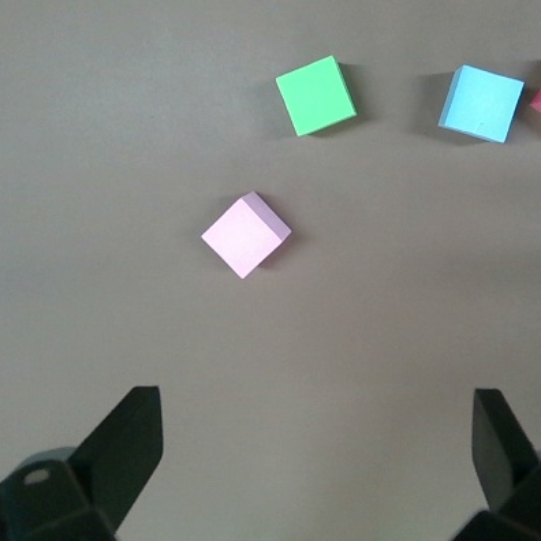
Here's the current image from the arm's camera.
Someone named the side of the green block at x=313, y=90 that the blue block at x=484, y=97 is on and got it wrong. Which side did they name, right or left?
Left
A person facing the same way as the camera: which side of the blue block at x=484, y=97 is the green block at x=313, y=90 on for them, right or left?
Left
